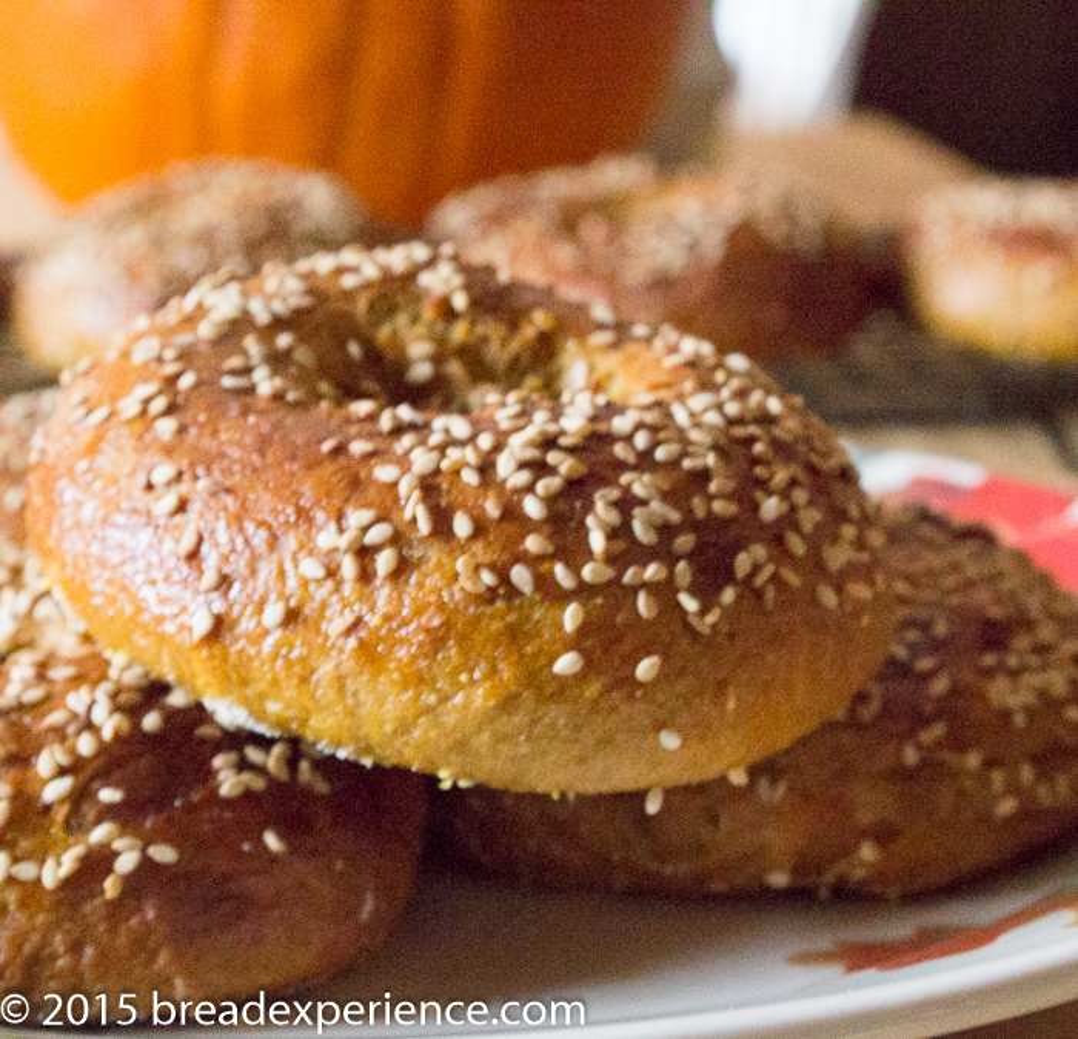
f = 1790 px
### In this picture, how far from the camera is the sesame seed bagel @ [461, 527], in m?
around 0.196 meters

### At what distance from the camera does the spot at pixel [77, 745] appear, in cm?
around 20.2 centimeters

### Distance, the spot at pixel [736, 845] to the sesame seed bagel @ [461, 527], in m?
around 0.056 meters

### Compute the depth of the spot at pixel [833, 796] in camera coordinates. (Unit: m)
around 0.223 meters

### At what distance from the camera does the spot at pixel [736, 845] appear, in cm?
around 21.9 centimeters

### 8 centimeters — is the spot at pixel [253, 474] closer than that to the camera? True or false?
false

